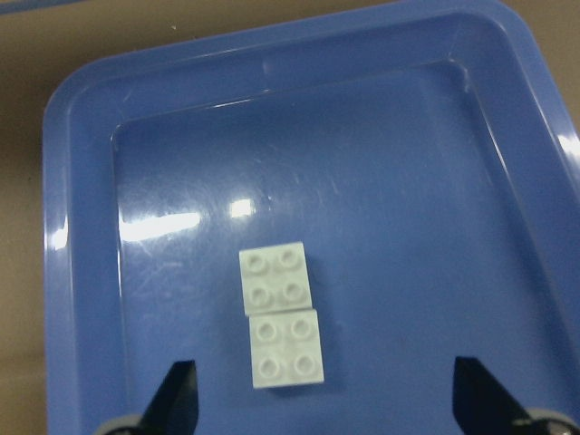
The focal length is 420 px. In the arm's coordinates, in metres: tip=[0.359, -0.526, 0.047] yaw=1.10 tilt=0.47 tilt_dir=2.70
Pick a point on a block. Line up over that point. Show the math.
Block: pixel (285, 339)
Spot straight below the gripper: (320, 370)
Gap right in the picture ≈ -0.016 m
Gap up in the picture ≈ 0.013 m
Picture right, in the arm's axes = (cos(yaw), sin(yaw)) = (cos(1.10), sin(1.10)) = (0.454, 0.891)
Picture up, in the arm's axes = (-sin(yaw), cos(yaw)) = (-0.891, 0.454)
Move = gap right · picture right + gap up · picture up = -0.016 · (0.454, 0.891) + 0.013 · (-0.891, 0.454) = (-0.019, -0.008) m
Target = tip + move = (0.359, -0.526) + (-0.019, -0.008) = (0.340, -0.534) m
Length of the move = √((-0.019)² + (-0.008)²) = 0.021 m
Lined up before moving (within 0.02 m)? 0.021 ≥ 0.02, so no
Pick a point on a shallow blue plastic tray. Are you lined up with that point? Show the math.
Shallow blue plastic tray: pixel (400, 138)
Spot straight below the gripper: (320, 370)
Gap right in the picture ≈ 0.052 m
Gap up in the picture ≈ 0.125 m
Picture right, in the arm's axes = (cos(yaw), sin(yaw)) = (cos(1.10), sin(1.10)) = (0.454, 0.891)
Picture up, in the arm's axes = (-sin(yaw), cos(yaw)) = (-0.891, 0.454)
Move = gap right · picture right + gap up · picture up = 0.052 · (0.454, 0.891) + 0.125 · (-0.891, 0.454) = (-0.088, 0.103) m
Target = tip + move = (0.359, -0.526) + (-0.088, 0.103) = (0.271, -0.423) m
Length of the move = √((-0.088)² + 0.103²) = 0.135 m
Lined up (within 0.02 m)? 0.135 ≥ 0.02, so no
